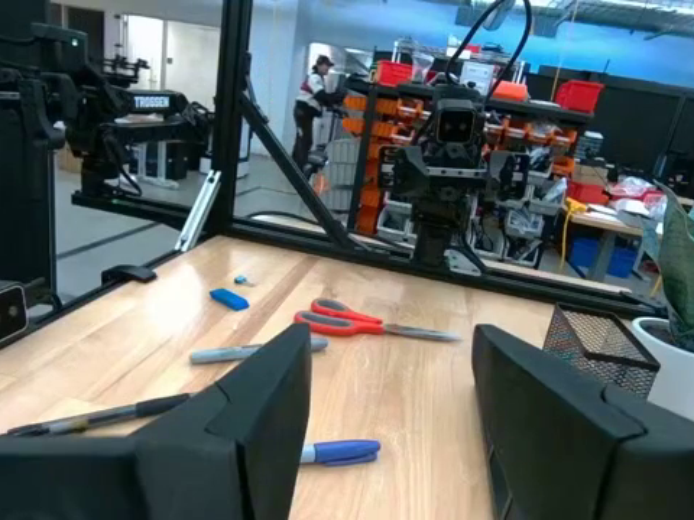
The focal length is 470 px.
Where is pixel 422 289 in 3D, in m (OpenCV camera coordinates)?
(0.113, 0.044, 0.697)

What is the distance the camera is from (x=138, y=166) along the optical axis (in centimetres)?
86.3

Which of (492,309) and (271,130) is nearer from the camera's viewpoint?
(492,309)

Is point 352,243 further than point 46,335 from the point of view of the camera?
Yes

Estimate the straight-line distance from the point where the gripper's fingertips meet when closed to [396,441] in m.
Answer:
0.284

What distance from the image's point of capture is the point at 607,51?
4.417 m

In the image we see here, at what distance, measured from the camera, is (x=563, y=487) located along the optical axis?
2.71 inches

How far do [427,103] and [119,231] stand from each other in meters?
2.273

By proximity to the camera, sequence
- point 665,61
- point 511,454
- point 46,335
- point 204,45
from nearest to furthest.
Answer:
point 511,454 → point 46,335 → point 665,61 → point 204,45

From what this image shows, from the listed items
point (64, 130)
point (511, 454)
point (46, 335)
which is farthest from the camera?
point (64, 130)

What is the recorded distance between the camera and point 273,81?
523.3 cm

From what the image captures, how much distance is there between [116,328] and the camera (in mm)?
453

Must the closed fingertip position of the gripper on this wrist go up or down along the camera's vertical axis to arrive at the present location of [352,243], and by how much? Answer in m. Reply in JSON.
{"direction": "up", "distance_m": 0.046}

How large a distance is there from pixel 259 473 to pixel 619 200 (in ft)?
9.002

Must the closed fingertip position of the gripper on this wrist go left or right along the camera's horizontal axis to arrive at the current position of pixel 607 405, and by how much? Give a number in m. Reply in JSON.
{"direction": "right", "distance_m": 0.027}

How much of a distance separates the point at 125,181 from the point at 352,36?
15.401 ft

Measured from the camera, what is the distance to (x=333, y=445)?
0.330 m

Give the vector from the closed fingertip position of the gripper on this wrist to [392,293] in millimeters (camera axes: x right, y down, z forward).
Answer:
(54, 29, 549)

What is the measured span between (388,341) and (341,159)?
7.945 ft

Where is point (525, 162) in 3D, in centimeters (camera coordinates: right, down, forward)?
(22.9, -12.5, 59.8)

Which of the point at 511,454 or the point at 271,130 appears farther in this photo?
the point at 271,130

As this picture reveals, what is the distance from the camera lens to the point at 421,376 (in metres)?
0.463

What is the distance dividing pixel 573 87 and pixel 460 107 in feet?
6.129

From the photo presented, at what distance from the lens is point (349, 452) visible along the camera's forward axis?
33.0cm

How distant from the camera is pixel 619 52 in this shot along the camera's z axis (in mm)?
4394

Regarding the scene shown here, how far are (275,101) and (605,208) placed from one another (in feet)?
12.894

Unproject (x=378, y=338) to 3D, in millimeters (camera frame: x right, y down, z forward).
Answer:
(35, 88, 523)
